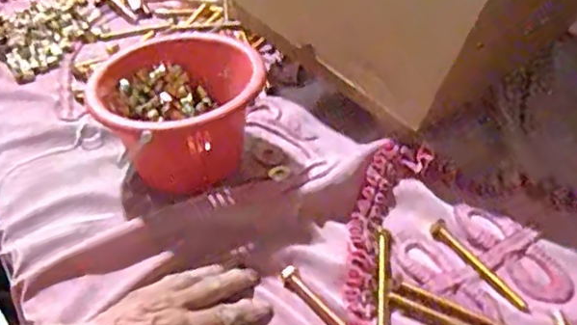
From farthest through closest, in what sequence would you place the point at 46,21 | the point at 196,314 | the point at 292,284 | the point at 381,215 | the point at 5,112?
the point at 46,21, the point at 5,112, the point at 381,215, the point at 292,284, the point at 196,314

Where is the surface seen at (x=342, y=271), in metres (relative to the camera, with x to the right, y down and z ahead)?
(0.047, 0.097, 0.551)

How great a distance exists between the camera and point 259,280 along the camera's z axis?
22.05 inches

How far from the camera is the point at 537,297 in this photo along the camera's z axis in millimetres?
559

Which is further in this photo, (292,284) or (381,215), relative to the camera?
(381,215)

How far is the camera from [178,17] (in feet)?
2.78

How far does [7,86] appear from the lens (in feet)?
2.42

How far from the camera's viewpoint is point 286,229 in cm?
58.7

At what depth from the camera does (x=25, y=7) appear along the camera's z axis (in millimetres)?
850

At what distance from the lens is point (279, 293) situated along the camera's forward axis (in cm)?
54.6

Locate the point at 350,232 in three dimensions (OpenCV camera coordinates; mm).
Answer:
(57, 67, 584)

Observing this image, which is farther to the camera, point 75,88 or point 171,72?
point 75,88

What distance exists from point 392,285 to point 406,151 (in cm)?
14.4

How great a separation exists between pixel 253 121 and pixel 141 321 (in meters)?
0.30

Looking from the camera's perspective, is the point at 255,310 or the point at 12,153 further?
the point at 12,153

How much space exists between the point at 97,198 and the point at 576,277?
456 mm

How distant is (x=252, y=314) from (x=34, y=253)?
0.22 meters

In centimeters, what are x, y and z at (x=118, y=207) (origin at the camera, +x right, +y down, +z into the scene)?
(-17.2, 4.6, 59.4)

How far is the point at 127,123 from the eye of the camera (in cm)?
52.6

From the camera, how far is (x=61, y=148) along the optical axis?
655 mm

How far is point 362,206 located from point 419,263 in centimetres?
7.7

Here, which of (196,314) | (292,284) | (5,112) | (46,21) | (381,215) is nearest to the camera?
(196,314)

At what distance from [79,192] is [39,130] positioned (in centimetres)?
11.7
